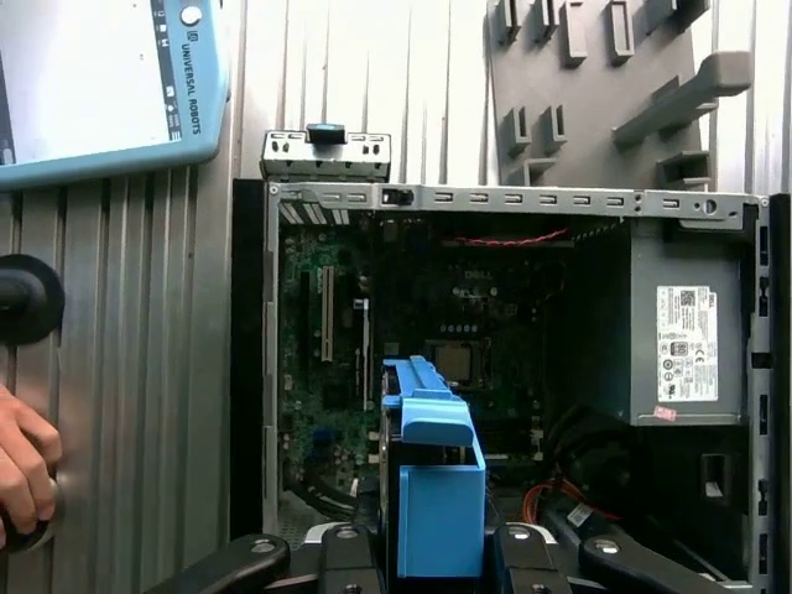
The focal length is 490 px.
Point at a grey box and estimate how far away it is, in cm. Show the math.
Pixel: (687, 335)
Endpoints: (649, 424), (660, 223)
Size in the image = sqrt((660 - 649)^2 + (424 - 223)^2) = 201 px
Actual size: about 13.5 cm
Distance from the camera = focal length * actual size / size in the image = 490 * 13.5 / 201 = 32.9 cm
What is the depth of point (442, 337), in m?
0.46
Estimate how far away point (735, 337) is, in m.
0.33
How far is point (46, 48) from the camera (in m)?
0.43
